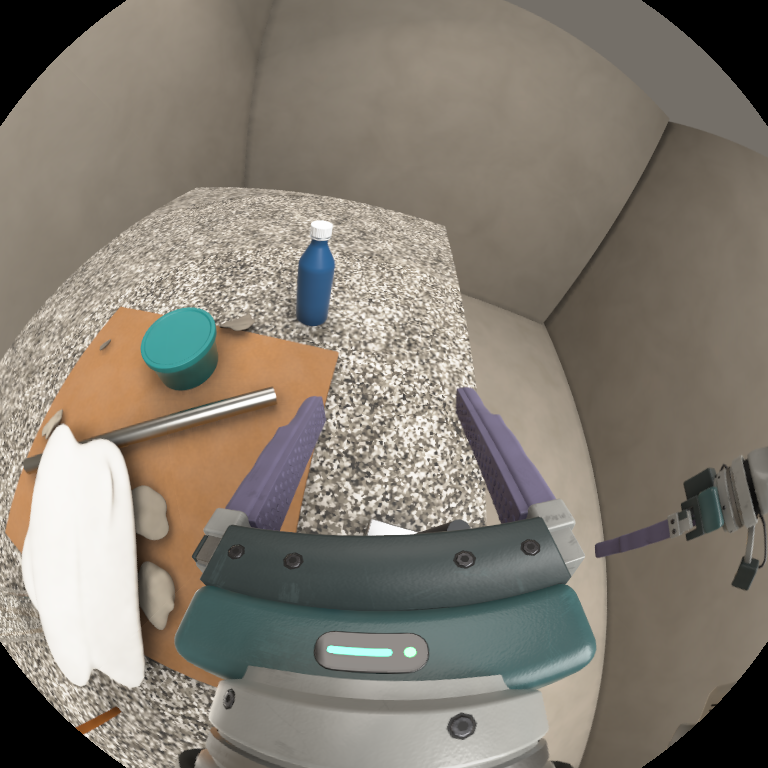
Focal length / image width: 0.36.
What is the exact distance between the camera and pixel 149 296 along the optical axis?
372mm

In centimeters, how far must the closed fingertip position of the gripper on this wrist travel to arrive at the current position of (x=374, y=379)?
22.0

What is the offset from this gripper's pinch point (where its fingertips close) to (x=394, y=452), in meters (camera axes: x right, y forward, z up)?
(0.009, 0.160, -0.070)

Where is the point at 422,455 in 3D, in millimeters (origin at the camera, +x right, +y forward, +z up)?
(48, 335, -88)

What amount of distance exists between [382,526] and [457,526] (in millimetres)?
144

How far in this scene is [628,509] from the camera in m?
1.035

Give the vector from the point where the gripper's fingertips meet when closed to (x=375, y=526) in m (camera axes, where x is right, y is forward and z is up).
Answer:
(-0.012, 0.091, -0.133)

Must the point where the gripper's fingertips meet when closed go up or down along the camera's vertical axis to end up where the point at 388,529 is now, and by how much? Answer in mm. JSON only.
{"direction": "down", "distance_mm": 137}

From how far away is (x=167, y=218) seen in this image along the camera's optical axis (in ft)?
1.818

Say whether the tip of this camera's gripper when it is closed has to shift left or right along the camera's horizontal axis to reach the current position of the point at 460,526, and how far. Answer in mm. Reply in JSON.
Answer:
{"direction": "right", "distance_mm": 40}

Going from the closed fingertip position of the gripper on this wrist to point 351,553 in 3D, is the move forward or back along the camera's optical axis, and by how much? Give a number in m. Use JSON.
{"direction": "back", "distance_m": 0.115}

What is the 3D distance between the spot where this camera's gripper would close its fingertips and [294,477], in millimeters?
76

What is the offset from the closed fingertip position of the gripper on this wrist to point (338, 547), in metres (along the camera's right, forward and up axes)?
(-0.013, -0.113, -0.024)

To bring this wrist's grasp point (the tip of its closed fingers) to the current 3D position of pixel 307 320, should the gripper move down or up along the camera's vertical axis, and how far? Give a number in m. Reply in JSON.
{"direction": "up", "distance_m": 0.108}

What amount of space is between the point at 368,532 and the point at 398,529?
0.104 ft

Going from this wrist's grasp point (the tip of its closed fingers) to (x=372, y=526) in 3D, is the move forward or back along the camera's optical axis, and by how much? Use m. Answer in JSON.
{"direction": "forward", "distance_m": 0.090}

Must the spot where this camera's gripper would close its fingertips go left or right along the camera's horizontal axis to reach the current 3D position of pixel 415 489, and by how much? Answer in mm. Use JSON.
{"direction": "right", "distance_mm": 33}

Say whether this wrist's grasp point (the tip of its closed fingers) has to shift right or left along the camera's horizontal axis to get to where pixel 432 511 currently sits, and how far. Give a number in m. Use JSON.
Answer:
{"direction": "right", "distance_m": 0.052}

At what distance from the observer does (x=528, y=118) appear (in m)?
0.981
